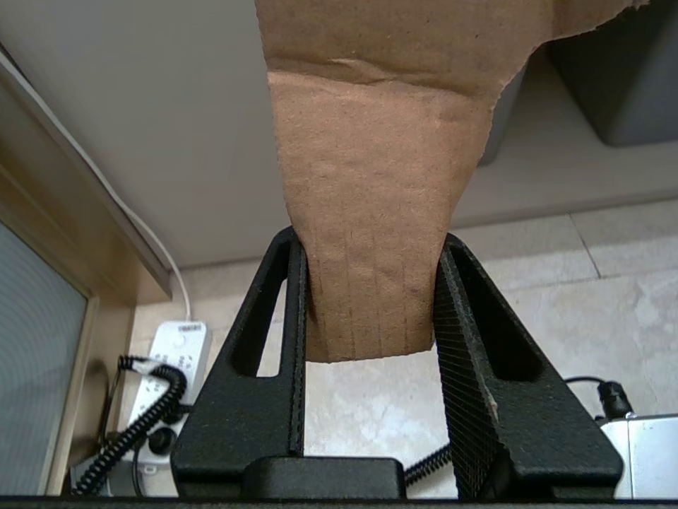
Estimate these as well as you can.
What's the depth of the spot at (585, 185) in this frame, in cm? Roughly is fine. Just the number.
88

What's the depth of the spot at (665, 366) in this frame, in cm? Roughly is fine. Just the number.
72

What's the depth of the spot at (145, 207) in this frame, in cm? Roughly is fine. Just the number.
71

What's the depth of the spot at (124, 447) in this frame, in cm? Roughly is fine. Just the number.
60

What's the depth of the spot at (647, 362) in this frame, in cm? Roughly is fine. Just the number.
73

What's the depth of the spot at (383, 396) in this frame, in cm? Roughly is fine. Just the number.
73

